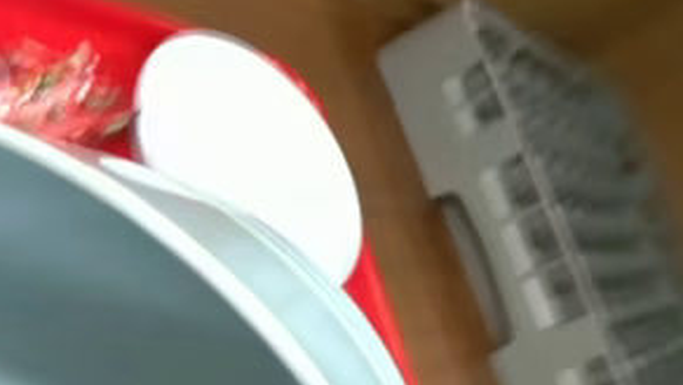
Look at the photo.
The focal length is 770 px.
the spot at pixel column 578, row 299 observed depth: 62 cm
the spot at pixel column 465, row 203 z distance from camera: 69 cm
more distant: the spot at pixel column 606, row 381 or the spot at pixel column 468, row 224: the spot at pixel column 468, row 224
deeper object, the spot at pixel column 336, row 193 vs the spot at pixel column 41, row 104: the spot at pixel column 336, row 193
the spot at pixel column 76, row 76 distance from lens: 42 cm
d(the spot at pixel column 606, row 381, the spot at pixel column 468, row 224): 19 cm
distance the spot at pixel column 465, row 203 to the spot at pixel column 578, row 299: 13 cm
